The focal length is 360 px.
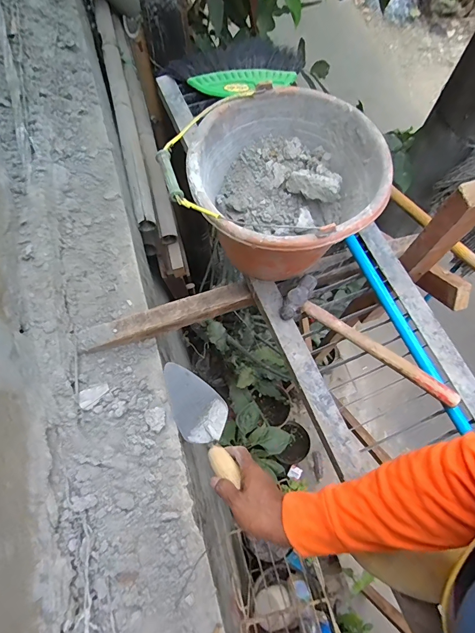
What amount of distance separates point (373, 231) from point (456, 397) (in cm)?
31.9

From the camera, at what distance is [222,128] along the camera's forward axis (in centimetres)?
52.8

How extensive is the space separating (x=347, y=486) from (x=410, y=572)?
0.476ft

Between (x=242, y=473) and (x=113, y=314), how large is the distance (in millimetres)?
390

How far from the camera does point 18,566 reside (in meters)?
0.40

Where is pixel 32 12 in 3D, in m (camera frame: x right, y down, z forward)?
(-0.532, -0.789, 0.928)

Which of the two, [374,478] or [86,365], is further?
[86,365]

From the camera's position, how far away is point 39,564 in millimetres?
442

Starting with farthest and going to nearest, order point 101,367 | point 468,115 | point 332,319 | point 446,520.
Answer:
point 468,115
point 101,367
point 332,319
point 446,520

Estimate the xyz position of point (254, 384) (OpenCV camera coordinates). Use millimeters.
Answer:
(88, 358, 1876)

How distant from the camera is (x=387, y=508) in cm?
38.5

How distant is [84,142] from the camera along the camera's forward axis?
86.7 centimetres

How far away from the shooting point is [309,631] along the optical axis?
3.834ft

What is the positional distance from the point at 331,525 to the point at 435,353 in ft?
1.12

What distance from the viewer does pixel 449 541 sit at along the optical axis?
363 mm

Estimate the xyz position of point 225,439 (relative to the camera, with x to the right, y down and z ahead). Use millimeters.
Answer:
(-48, 494, 1434)

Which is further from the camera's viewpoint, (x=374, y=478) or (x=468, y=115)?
(x=468, y=115)

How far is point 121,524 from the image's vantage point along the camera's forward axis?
1.767 feet

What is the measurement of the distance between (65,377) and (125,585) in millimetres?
318

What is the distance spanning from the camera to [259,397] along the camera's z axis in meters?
2.01

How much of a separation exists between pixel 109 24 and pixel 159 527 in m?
1.55

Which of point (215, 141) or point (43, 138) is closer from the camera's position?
point (215, 141)

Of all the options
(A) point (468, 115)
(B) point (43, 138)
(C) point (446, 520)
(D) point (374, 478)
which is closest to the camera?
(C) point (446, 520)
